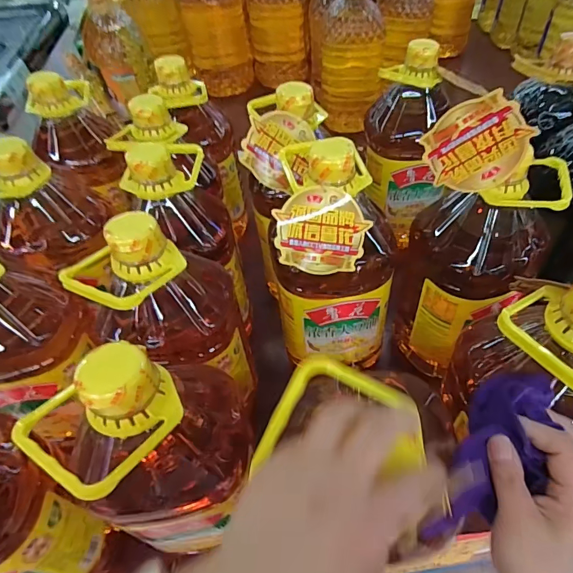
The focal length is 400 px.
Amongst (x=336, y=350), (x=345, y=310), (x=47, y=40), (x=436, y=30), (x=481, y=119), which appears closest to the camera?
(x=481, y=119)

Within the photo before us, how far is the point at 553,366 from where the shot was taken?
258 mm

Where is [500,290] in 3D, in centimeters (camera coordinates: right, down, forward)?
(24.9, 0.6, 43.8)

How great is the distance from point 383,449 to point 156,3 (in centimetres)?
146.4

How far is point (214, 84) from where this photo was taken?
1.346 metres

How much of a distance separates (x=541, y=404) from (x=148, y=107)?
0.577 m

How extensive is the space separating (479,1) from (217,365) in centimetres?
189.3

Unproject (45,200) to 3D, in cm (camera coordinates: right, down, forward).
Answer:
(-29.7, -10.2, 55.3)

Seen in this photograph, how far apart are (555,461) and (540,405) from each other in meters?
0.035

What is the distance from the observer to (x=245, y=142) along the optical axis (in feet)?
1.763

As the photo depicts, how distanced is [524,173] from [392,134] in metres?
0.294

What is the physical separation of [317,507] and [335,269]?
0.985 feet

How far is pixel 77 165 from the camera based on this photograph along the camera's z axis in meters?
0.704

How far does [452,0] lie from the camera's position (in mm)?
1432

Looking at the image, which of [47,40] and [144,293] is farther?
[47,40]

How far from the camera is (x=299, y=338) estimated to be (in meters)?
0.540

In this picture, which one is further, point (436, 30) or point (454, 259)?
point (436, 30)

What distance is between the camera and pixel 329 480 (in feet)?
0.582

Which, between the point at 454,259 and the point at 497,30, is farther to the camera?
the point at 497,30

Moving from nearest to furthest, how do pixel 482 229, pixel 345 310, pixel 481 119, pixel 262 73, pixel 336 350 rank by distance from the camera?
pixel 481 119 → pixel 482 229 → pixel 345 310 → pixel 336 350 → pixel 262 73

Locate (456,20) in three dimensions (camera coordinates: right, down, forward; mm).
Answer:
(606, -919, 1460)

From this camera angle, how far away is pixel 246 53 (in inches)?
52.44

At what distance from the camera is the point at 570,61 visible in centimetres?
58.6
